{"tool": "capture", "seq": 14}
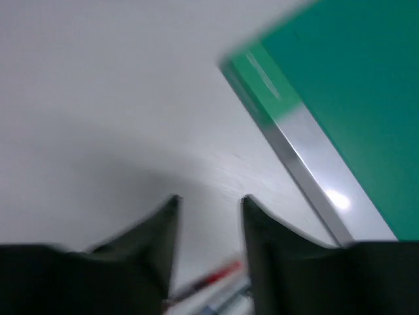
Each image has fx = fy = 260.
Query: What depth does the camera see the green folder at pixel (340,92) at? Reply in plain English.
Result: Along the camera's viewing axis, the green folder at pixel (340,92) is 261 mm out.
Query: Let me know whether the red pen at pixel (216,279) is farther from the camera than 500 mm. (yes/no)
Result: No.
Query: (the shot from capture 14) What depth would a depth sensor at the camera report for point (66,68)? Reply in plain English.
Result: In camera coordinates, point (66,68) has a depth of 251 mm.
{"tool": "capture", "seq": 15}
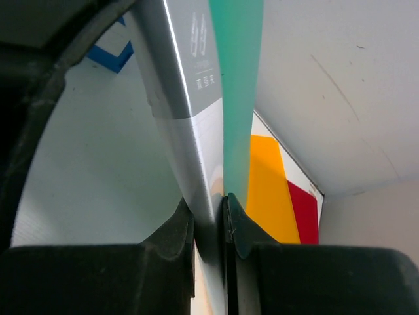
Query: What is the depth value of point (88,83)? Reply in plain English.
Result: The distance between the lens and point (88,83) is 319 mm.
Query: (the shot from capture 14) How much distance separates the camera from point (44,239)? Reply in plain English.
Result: The estimated depth of point (44,239) from the camera is 246 mm.
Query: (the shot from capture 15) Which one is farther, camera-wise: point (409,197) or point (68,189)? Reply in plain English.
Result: Depth comparison of point (409,197) and point (68,189): the farther is point (409,197).
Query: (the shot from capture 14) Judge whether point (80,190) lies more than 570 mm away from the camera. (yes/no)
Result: No.
